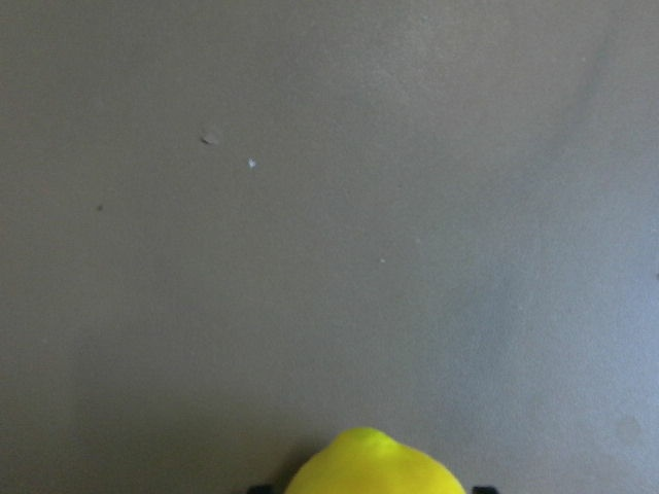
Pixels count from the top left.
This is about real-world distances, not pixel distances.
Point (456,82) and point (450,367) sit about 10.2 cm from each other.
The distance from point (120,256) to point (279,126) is 6.5 cm.
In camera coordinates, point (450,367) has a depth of 16.9 cm.
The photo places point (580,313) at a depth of 17.9 cm.
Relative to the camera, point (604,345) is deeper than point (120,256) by 3.4 cm.
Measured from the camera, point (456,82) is 17.1 cm away.
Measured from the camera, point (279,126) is 15.8 cm away.
